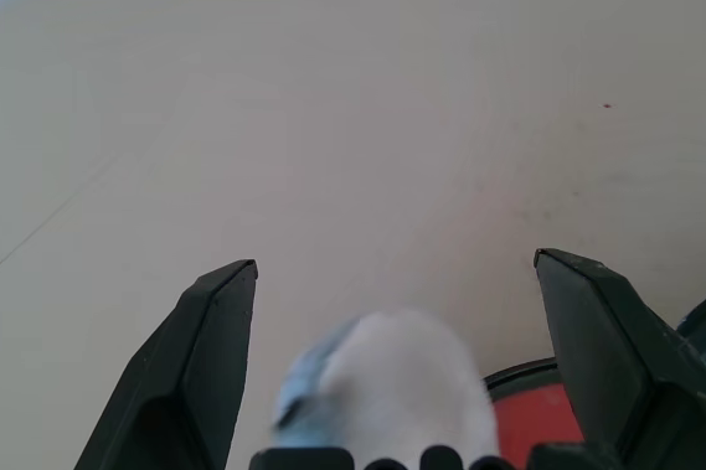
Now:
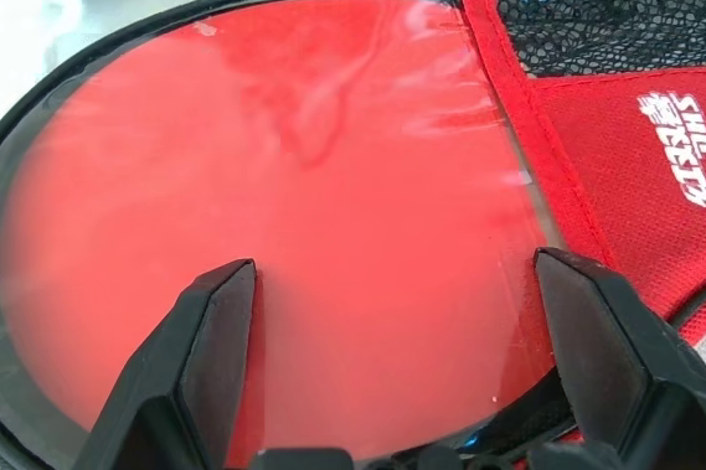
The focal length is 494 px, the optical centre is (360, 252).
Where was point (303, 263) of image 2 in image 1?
out of view
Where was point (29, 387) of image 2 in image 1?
out of view
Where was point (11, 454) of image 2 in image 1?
out of view
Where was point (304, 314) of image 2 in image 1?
out of view
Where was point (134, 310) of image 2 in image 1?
out of view
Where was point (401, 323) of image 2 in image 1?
out of view
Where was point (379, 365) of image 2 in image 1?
out of view
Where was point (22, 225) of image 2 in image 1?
out of view
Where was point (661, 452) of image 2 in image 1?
on the gripper
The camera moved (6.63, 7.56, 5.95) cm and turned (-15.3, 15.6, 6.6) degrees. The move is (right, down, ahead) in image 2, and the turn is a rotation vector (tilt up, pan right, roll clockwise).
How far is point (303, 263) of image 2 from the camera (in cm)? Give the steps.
In image 1: out of view, so can't triangulate
Estimated depth ~ 14.5 cm
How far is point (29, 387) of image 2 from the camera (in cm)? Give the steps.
In image 1: out of view, so can't triangulate
Estimated depth ~ 13.0 cm
